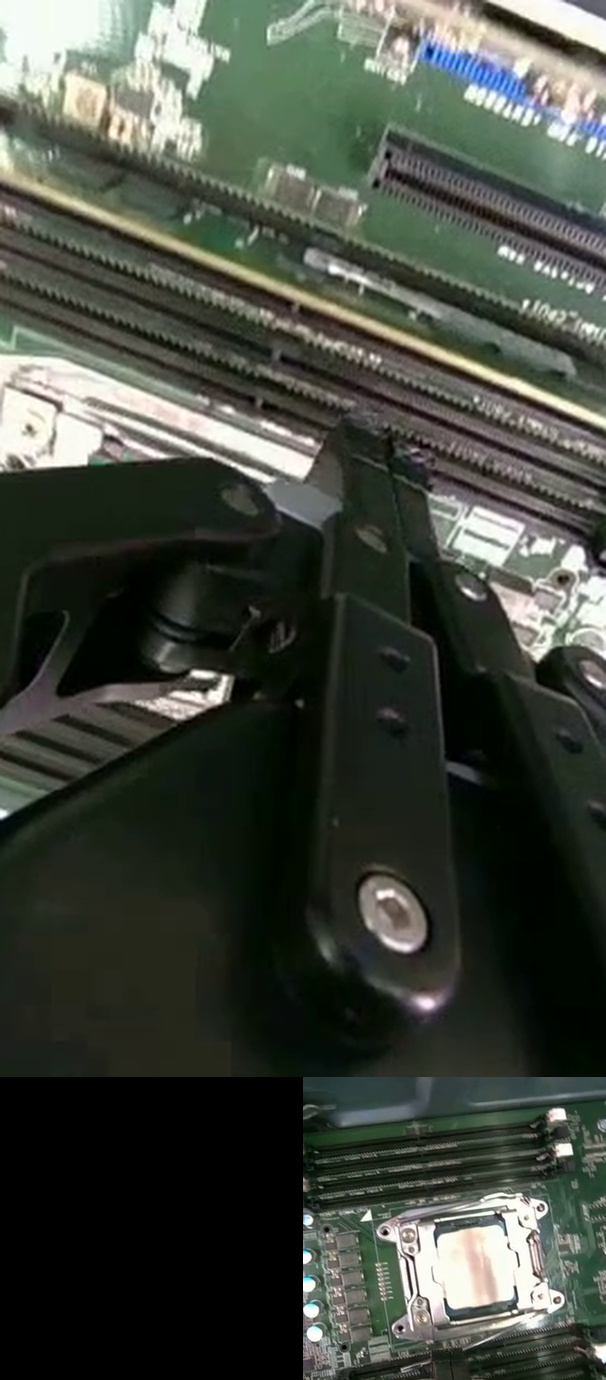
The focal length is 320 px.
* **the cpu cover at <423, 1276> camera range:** 176 mm
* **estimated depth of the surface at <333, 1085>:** 146 mm
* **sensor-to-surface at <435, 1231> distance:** 180 mm
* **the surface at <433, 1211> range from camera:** 183 mm
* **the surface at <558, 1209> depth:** 201 mm
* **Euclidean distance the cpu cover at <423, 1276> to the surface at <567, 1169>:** 100 mm
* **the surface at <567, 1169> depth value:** 184 mm
